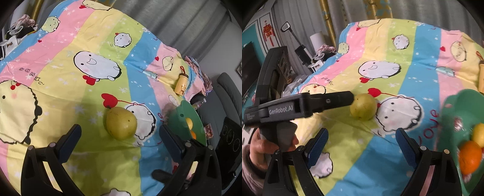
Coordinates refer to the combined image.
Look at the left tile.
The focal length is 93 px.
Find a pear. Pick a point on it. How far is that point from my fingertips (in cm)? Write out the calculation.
Where the fingertips would meet: at (121, 122), depth ≈ 13.1 cm
Pear: at (121, 123), depth ≈ 14.0 cm
Forward = object depth − fingertip depth = 14.0 − 13.1 = 0.9 cm
Right of the fingertips ≈ 0.0 cm
Down from the fingertips ≈ 0.4 cm
Distance = √(forward² + right² + down²) = √(0.9² + 0.0² + 0.4²) = 1.0 cm
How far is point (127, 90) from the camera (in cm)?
27.3
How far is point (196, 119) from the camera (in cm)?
29.7
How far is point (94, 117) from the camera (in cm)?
16.8
